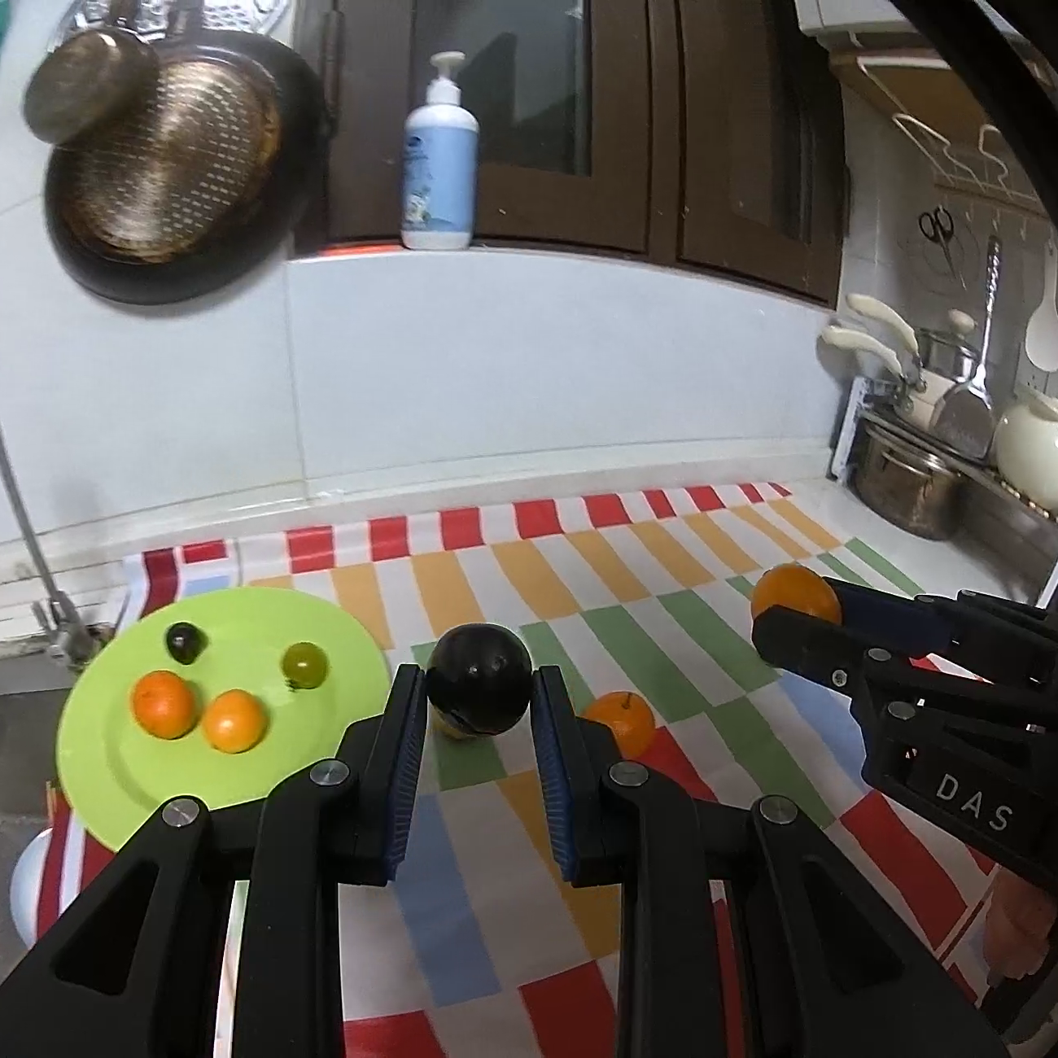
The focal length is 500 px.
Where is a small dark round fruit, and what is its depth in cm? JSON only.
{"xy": [481, 670], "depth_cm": 11.8}
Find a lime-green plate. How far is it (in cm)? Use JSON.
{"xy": [115, 773], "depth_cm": 20.8}
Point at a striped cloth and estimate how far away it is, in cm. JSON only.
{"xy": [476, 953], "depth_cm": 16.3}
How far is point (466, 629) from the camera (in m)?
0.125
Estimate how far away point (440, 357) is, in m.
0.391
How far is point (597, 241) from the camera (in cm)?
43.4
